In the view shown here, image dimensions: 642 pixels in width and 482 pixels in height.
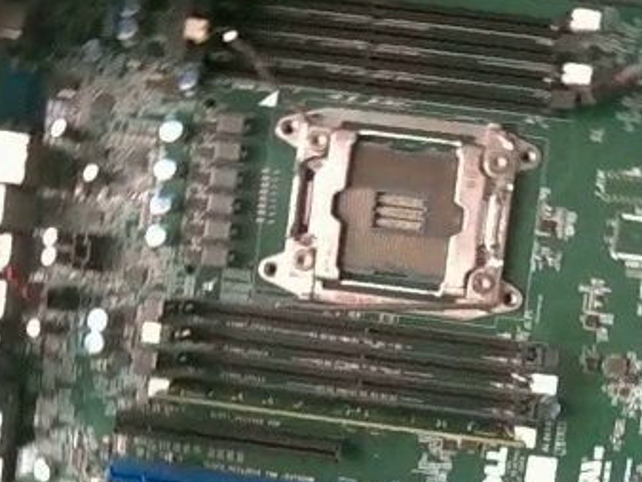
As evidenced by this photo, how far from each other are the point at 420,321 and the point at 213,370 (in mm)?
84

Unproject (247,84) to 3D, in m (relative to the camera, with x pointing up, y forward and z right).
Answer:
(0.062, 0.302, -0.029)

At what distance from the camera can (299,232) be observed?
0.295 metres

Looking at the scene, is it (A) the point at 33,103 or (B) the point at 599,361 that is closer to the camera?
(B) the point at 599,361

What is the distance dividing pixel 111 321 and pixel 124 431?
0.144 ft

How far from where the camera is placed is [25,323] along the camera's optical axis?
308mm

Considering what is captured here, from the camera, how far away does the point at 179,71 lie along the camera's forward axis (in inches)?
12.02

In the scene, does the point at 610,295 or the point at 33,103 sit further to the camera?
the point at 33,103

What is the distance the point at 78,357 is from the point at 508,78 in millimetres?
203

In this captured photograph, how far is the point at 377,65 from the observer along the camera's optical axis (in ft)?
0.967

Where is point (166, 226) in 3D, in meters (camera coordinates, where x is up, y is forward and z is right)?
(0.005, 0.302, -0.061)

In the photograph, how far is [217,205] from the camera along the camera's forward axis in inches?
11.64

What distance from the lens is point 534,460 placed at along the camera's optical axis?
0.936 ft

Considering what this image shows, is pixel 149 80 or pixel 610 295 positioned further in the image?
pixel 149 80

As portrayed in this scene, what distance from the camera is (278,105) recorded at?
301 millimetres

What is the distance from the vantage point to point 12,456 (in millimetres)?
307

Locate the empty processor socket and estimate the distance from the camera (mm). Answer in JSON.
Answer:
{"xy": [397, 215], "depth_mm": 292}

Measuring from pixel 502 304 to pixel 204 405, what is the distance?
0.125 m
